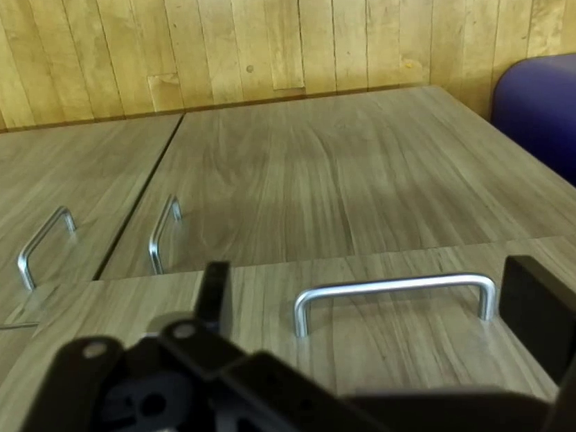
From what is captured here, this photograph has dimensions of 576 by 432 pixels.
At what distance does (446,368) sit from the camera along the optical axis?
10.25 inches

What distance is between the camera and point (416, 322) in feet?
0.957

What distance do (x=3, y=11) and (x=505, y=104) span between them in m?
0.868

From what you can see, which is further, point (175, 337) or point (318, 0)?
point (318, 0)

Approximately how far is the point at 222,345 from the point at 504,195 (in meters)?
0.448

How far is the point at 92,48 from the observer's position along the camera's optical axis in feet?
2.891

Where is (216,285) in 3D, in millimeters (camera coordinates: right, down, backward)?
(-20, 19, -138)

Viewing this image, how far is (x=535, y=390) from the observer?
24.4 cm

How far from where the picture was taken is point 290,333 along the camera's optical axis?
29.2 cm

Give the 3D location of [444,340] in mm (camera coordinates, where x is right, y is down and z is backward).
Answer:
(85, 68, -278)

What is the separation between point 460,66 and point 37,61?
2.457ft

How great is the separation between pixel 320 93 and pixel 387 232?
0.536 meters

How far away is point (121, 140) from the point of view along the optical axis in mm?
776

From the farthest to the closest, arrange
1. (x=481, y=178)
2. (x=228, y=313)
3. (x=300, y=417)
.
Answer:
1. (x=481, y=178)
2. (x=228, y=313)
3. (x=300, y=417)

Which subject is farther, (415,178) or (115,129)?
(115,129)

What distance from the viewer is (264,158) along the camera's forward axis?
0.649m

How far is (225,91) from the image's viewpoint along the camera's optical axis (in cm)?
92.0

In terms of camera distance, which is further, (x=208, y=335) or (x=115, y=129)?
(x=115, y=129)

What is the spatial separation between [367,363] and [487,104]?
0.807 metres

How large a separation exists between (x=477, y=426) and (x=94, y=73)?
94.1 centimetres

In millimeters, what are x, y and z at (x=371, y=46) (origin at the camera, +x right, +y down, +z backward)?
(144, -294, -897)

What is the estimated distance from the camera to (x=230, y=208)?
52.6 cm

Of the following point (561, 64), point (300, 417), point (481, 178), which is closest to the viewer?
point (300, 417)
